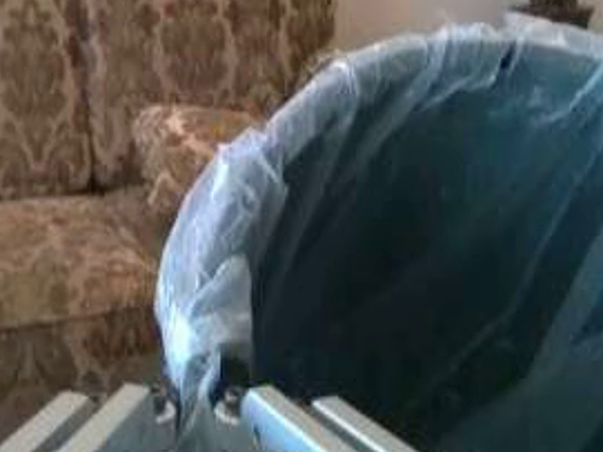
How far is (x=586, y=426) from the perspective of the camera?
31.6cm

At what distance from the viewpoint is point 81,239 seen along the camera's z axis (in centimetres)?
146.0

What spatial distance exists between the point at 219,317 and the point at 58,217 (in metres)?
1.46

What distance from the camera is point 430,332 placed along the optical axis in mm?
314

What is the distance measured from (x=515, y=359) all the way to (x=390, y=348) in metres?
0.05

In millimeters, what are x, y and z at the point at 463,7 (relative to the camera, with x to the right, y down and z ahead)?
(530, -559, 2567)

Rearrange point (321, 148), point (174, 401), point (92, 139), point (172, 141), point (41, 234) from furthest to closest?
1. point (92, 139)
2. point (172, 141)
3. point (41, 234)
4. point (321, 148)
5. point (174, 401)

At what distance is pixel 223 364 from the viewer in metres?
0.21

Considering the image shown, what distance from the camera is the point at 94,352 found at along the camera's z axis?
126.7 cm

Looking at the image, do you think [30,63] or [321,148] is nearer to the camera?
[321,148]

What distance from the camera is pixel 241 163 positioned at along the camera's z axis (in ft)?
0.77

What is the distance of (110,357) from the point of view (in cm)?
128.1

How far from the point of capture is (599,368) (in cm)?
31.2

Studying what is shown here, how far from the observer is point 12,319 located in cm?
120.6

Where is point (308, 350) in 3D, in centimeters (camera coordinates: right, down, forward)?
(0.0, 3.6, 29.5)

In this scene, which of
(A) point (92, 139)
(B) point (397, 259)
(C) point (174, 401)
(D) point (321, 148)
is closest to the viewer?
(C) point (174, 401)

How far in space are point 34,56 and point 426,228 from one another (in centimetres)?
163.0

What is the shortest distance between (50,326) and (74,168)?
2.070 ft

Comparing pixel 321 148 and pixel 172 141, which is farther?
pixel 172 141

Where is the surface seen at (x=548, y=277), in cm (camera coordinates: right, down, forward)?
(9.2, 1.4, 30.7)

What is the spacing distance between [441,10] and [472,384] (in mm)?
2298

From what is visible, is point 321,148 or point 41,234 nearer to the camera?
point 321,148

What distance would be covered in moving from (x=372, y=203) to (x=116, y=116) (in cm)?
163.8
